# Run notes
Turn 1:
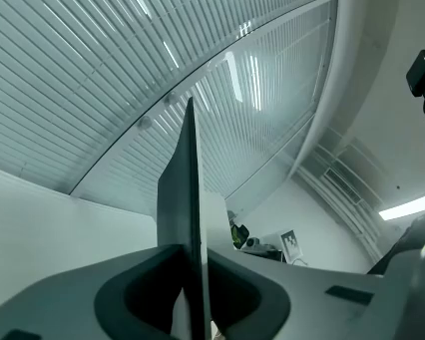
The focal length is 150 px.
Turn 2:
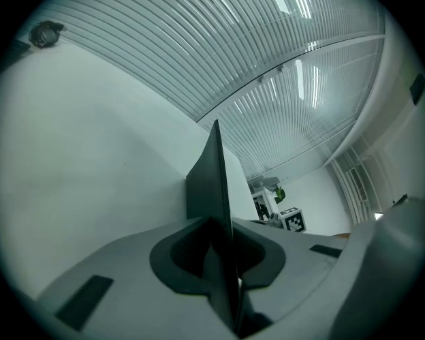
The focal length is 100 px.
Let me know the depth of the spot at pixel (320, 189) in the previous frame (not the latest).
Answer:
334 cm
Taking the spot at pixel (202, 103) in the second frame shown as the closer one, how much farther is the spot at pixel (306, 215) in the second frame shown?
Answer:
214 cm
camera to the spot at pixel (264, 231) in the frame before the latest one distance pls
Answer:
352 cm
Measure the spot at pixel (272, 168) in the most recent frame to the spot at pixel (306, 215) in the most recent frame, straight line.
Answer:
297 cm
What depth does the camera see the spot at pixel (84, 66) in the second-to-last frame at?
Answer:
22 cm
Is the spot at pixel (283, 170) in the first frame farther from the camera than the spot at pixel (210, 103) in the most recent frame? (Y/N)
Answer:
Y
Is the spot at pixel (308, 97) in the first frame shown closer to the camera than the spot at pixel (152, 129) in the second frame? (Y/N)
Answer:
N
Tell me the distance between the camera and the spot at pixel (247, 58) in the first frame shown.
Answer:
52 cm
